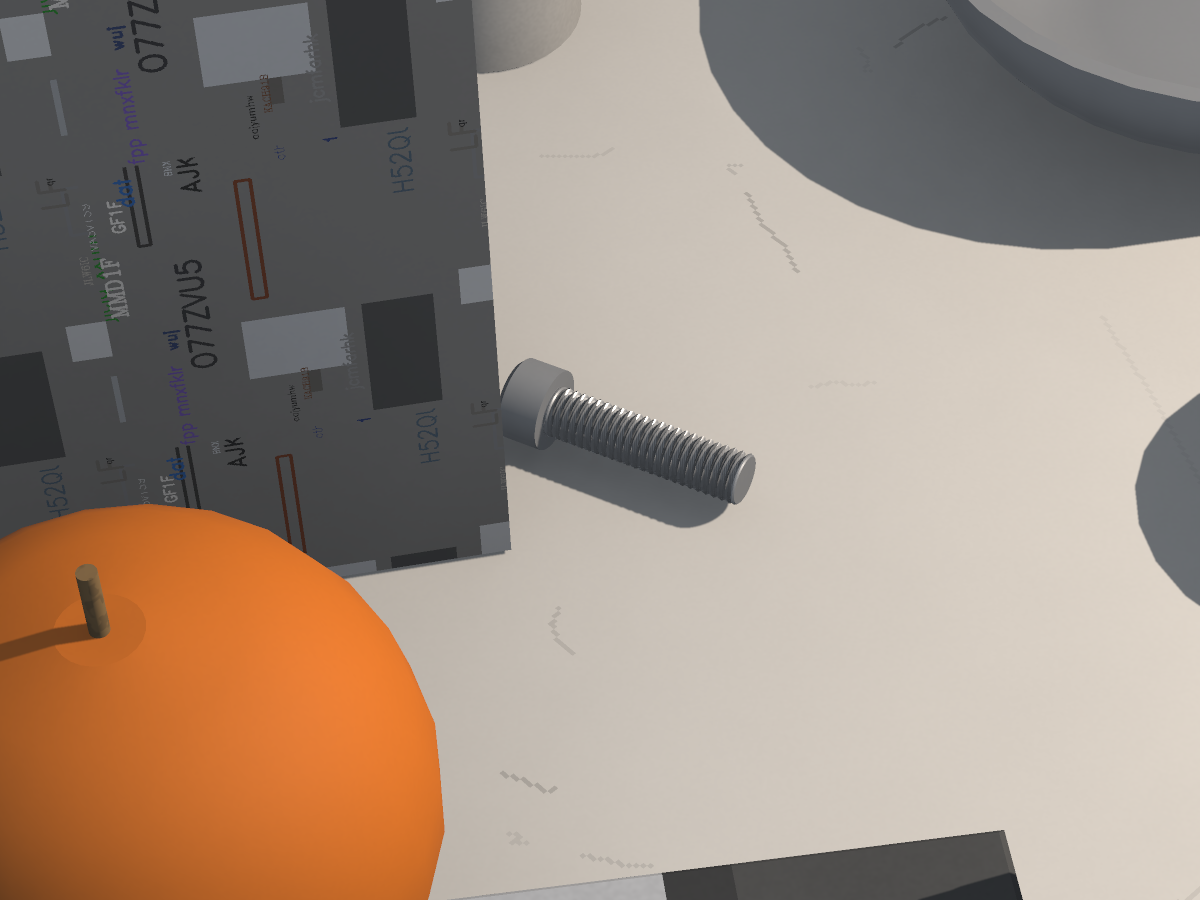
[request] By what amount is the bolt at (617, 433) deeper than the spot at pixel (206, 731)?
[reply] The bolt at (617, 433) is farther by 4.1 in.
[request] By what amount is the spot at pixel (402, 302) deeper than the spot at pixel (176, 873)?
[reply] The spot at pixel (402, 302) is farther by 2.5 in.
[request] By what amount is the spot at pixel (492, 186) deeper than the spot at pixel (465, 282)?
[reply] The spot at pixel (492, 186) is farther by 3.7 in.
[request] What's the camera depth reading for the spot at pixel (299, 679)?
[reply] Somewhere near 14.0 in.
[request] If you measured straight from the spot at pixel (206, 731) to the bolt at (617, 433) with a ruler, what would you get?
[reply] Looks like 4.7 in.
[request] So how far is the spot at pixel (299, 679) from the spot at pixel (165, 298)?
[reply] My estimate is 2.6 in.
[request] Report the depth value at the spot at pixel (165, 298).
[reply] 15.8 in.
